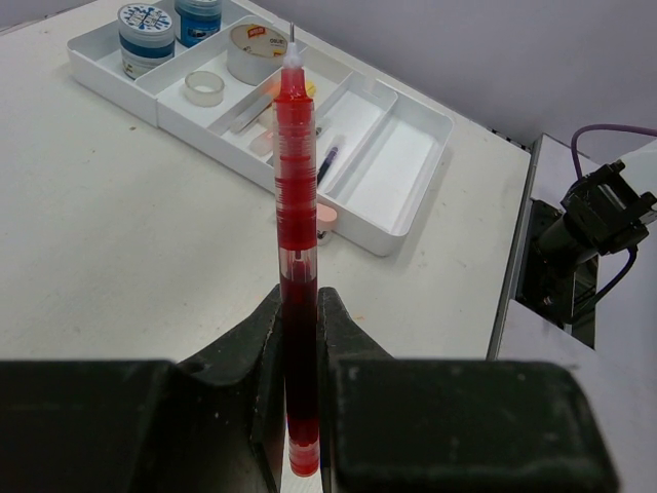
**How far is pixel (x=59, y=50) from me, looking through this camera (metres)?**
0.512 m.

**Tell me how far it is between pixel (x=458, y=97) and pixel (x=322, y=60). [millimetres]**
273 mm.

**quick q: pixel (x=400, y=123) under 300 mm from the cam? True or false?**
False.

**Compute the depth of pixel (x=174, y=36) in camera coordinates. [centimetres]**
49.8 cm.

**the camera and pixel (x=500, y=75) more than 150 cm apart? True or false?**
False.

